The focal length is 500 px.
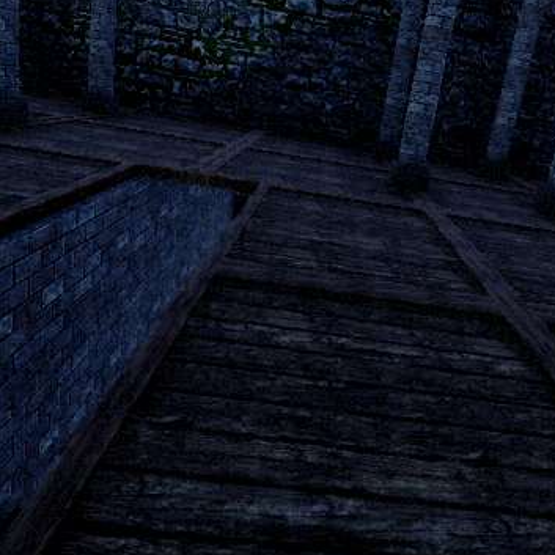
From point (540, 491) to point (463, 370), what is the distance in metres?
0.83

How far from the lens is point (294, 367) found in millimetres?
2511

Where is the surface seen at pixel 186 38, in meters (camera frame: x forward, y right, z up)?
(12.37, -2.22, 6.00)

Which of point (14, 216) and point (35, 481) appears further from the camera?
point (35, 481)

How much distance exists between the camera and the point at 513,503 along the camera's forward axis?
5.94 feet

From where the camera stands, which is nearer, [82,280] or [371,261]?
[371,261]

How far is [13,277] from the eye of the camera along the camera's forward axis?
4.09 m

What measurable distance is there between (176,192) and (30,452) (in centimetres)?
418

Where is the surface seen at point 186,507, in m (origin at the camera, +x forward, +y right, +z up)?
(1.72, -0.26, -0.70)

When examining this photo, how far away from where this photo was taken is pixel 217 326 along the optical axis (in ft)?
9.22

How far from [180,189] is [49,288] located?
3812 mm

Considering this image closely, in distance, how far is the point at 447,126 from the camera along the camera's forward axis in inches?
466

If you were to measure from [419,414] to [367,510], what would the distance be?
621 millimetres

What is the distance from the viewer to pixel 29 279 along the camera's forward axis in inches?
170

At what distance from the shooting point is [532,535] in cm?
169

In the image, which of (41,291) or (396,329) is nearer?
(396,329)

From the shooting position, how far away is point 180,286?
9390 millimetres

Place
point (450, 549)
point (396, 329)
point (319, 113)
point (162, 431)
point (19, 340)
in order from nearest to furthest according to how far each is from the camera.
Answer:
point (450, 549) < point (162, 431) < point (396, 329) < point (19, 340) < point (319, 113)

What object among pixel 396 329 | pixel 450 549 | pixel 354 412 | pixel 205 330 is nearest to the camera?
pixel 450 549

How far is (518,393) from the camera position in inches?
97.3

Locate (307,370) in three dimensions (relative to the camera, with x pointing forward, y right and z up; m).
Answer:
(2.49, 0.16, -0.43)

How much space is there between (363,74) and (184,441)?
1168 cm

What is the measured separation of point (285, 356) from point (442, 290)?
156 centimetres
